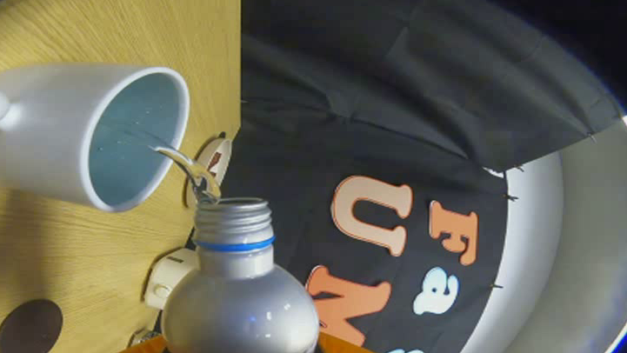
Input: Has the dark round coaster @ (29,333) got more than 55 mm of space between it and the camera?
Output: Yes
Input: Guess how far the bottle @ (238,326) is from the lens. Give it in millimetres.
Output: 80 mm
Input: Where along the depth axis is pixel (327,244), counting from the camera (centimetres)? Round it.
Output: 74 cm
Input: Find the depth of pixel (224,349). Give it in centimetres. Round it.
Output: 8 cm
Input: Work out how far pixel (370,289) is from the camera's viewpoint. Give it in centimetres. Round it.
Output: 72 cm
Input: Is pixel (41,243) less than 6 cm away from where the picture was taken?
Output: No
